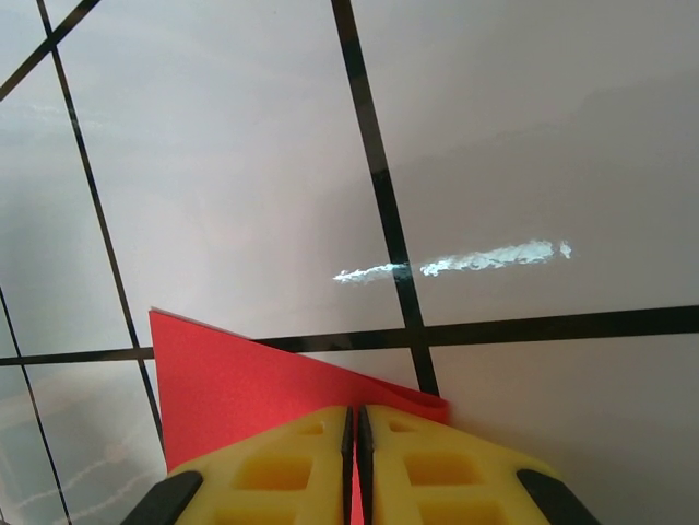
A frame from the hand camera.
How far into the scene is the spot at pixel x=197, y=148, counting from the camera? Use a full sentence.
The picture puts the spot at pixel x=197, y=148 at a depth of 105mm.

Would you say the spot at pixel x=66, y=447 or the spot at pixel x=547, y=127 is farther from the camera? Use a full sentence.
Between the spot at pixel x=547, y=127 and the spot at pixel x=66, y=447, the one that lies farther from the camera is the spot at pixel x=66, y=447.

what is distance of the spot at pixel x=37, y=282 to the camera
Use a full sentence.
By my estimate, the spot at pixel x=37, y=282 is 169mm from the camera.

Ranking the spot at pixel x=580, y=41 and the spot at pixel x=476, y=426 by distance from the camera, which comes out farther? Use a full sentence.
Of the spot at pixel x=580, y=41 and the spot at pixel x=476, y=426, the one sitting further away is the spot at pixel x=476, y=426.

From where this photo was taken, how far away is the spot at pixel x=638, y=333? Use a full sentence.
By my estimate, the spot at pixel x=638, y=333 is 63mm from the camera.

